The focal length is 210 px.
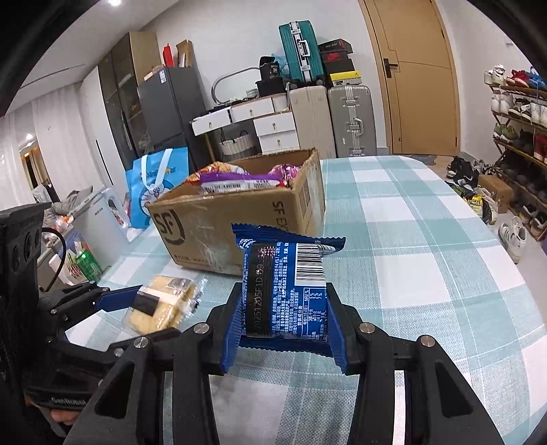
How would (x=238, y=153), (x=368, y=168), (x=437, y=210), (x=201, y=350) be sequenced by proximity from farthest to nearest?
1. (x=238, y=153)
2. (x=368, y=168)
3. (x=437, y=210)
4. (x=201, y=350)

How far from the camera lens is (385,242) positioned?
0.824 ft

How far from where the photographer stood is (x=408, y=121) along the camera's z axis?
1.852 meters

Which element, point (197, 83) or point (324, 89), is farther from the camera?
point (197, 83)

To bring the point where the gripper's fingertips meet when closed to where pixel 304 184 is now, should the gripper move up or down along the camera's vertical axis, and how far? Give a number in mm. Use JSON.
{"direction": "up", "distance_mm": 87}

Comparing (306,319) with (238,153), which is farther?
(238,153)

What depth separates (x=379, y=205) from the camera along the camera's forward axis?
32.5 centimetres

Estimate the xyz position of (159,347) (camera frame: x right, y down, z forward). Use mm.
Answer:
(-52, 46, 68)

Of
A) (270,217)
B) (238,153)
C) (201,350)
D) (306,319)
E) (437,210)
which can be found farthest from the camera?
(238,153)

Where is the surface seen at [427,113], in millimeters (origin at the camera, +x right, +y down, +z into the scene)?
(1696, -1453, 1705)

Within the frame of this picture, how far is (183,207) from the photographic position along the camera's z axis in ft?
0.673

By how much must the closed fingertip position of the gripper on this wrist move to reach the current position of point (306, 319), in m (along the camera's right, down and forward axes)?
(0.011, 0.006, -0.028)

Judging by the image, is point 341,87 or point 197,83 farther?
point 197,83

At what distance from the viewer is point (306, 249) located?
12.7 cm

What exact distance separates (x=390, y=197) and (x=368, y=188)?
0.193ft

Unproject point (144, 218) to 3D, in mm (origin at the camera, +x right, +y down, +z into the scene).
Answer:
(-516, -66, 649)

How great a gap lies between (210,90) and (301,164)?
257.4 cm

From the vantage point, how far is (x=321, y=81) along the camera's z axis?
1499 mm

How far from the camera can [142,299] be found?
0.146m

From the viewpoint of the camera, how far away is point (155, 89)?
5.203ft

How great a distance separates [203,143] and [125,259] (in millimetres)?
2172

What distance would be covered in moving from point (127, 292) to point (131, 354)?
5.88 inches

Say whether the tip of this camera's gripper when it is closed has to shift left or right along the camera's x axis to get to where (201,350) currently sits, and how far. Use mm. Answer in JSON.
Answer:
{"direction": "left", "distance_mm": 31}

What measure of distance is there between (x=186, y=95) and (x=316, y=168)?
2449 millimetres

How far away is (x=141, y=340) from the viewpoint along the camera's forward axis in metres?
0.064

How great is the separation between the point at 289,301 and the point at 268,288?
0.044ft

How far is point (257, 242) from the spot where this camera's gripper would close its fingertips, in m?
0.037
